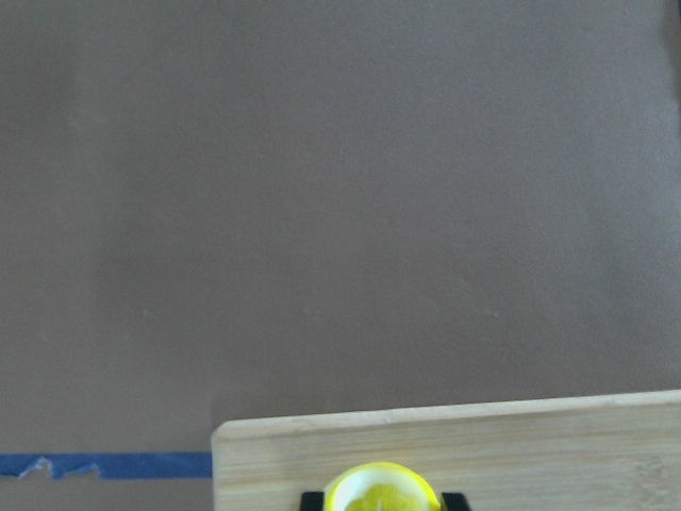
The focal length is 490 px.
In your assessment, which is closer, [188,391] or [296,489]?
[296,489]

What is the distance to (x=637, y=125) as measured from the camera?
20.8cm

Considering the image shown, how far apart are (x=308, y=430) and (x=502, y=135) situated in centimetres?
14.4

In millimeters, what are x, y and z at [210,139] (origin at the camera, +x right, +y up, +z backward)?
(-57, 49, -212)

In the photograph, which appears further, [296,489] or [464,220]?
[464,220]

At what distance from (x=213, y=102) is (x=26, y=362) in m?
0.13

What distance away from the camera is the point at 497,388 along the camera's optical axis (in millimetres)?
198

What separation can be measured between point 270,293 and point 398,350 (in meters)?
0.06

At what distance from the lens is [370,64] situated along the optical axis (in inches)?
8.43

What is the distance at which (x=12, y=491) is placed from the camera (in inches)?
7.78

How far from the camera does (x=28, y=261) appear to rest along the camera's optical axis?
0.683ft

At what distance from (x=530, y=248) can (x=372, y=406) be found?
0.09m

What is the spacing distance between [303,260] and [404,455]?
0.09 meters

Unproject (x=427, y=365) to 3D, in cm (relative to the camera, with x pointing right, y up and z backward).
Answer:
(3.5, -4.5, -19.9)

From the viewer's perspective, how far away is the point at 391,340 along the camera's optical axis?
0.659ft

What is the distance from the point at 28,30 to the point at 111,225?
0.324 feet

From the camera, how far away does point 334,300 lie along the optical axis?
0.20 m

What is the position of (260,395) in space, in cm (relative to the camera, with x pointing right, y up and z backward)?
(-3.3, -5.7, -20.0)

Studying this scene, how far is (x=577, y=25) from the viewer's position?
0.21 m

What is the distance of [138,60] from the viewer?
0.22 m

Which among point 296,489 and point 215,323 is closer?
point 296,489
